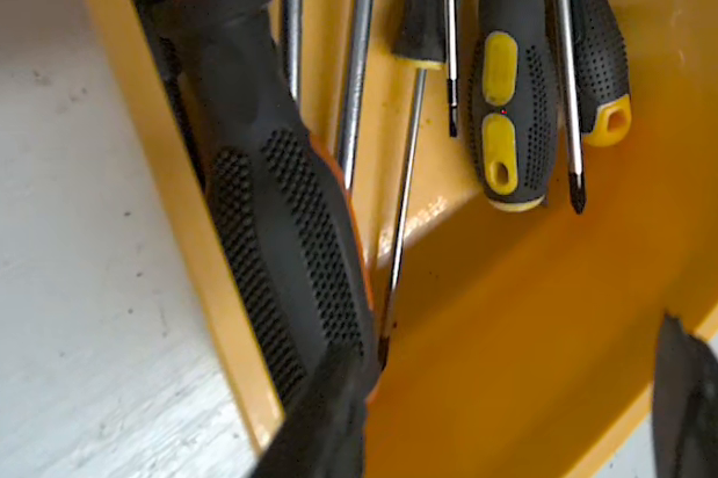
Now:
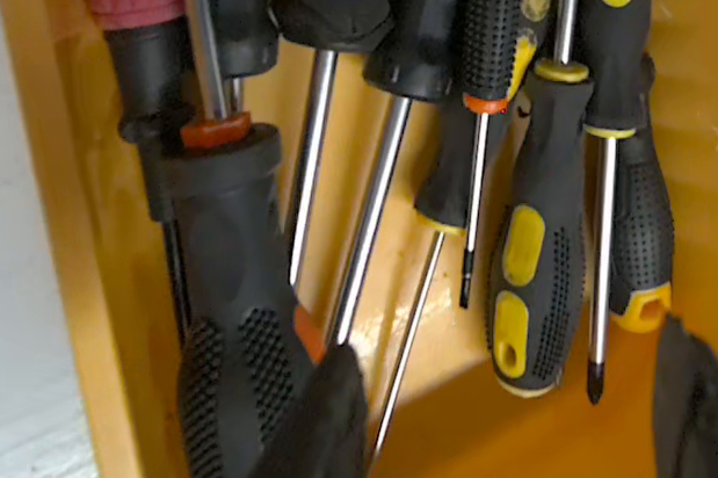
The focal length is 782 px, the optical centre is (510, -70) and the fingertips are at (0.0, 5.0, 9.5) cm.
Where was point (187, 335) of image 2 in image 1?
[208, 173]
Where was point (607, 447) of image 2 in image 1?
[591, 255]
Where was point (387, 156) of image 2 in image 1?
[363, 3]
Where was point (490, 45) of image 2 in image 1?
out of view
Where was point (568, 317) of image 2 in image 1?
[547, 133]
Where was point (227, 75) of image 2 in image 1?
out of view
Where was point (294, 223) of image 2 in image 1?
[288, 72]
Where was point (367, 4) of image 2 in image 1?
out of view
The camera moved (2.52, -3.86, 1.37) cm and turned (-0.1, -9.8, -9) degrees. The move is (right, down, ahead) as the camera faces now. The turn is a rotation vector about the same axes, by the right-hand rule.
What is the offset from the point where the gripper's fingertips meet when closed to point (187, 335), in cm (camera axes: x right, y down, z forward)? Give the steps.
Match in image 1: (208, 173)
Lens distortion: small
With the camera's turn undone = (208, 173) rotated by (0.1, 9.8, 9) degrees = (321, 121)
Disparity in y = 121 - 335 = -214 px
Pixels from centre = 121 - (-70) = 191 px
Depth = (focal length * move down - pixels from centre * move ahead) / disparity = (782 * (-3.86) - 191 * 1.37) / (-214) = (-3018.52 - 261.67) / (-214) = -3280.19 / (-214) = 15.3 cm
Right of the camera ≈ -6.3 cm
Down from the camera ≈ 7.4 cm
From the fingertips = (right, down, depth) - fingertips = (-6.3, 7.4, 15.3) - (0.0, 5.0, 9.5) = (-6.3, 2.4, 5.8) cm
Is that point where the fingertips would close? no
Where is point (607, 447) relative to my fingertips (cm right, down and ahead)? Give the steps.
Match in image 1: (591, 255)
Lens distortion: small
With the camera's turn undone = (591, 255) rotated by (0.1, 9.8, 9) degrees = (675, 282)
Disparity in y = 282 - 447 = -165 px
Pixels from centre = 282 - (-70) = 352 px
Depth = (focal length * move down - pixels from centre * move ahead) / disparity = (782 * (-3.86) - 352 * 1.37) / (-165) = (-3018.52 - 482.24) / (-165) = -3500.76 / (-165) = 21.2 cm
Right of the camera ≈ 2.6 cm
Down from the camera ≈ 13.1 cm
From the fingertips = (right, down, depth) - fingertips = (2.6, 13.1, 21.2) - (0.0, 5.0, 9.5) = (2.6, 8.1, 11.7) cm
Is that point where the fingertips would close? no
